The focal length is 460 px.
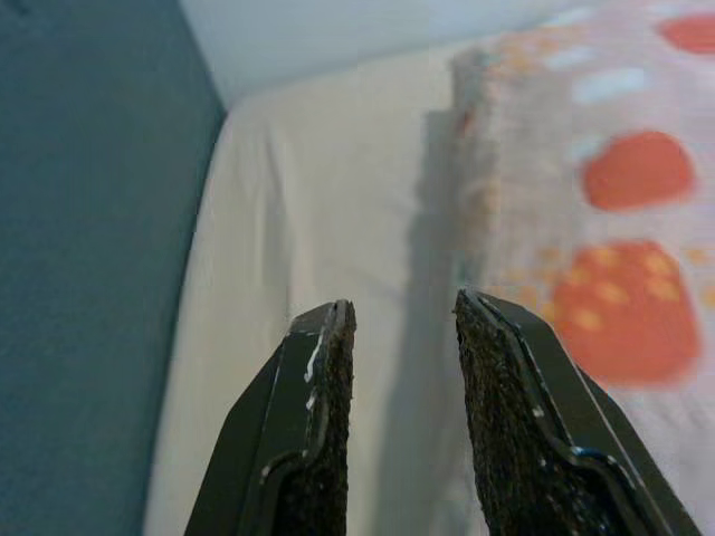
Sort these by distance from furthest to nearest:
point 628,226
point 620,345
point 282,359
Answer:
point 628,226 > point 620,345 > point 282,359

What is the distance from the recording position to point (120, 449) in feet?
1.092

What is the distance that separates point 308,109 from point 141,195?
1.243ft

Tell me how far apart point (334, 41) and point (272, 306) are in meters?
0.568

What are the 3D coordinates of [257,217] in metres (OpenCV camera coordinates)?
(-0.126, -0.061, 0.564)

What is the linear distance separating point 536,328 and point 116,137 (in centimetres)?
46.4

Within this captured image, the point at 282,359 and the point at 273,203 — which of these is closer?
the point at 282,359

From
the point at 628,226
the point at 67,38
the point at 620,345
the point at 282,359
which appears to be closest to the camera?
the point at 282,359

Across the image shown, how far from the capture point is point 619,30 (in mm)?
356

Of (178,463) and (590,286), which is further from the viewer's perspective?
(178,463)

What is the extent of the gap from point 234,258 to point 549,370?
482 millimetres

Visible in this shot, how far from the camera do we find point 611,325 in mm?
191

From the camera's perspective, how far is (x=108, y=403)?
1.096 ft

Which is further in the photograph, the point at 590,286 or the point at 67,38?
the point at 67,38

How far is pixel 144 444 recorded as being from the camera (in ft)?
1.191

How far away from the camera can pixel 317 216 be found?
0.539 meters

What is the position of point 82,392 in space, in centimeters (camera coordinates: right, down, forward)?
(-18.7, 8.4, 30.9)

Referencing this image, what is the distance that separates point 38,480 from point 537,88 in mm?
411

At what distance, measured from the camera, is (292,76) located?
2.741 feet

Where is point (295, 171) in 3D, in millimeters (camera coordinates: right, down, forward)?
(-87, -128, 619)

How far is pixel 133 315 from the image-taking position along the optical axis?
394mm

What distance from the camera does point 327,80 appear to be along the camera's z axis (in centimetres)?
83.0

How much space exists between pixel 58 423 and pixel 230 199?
37.2 centimetres
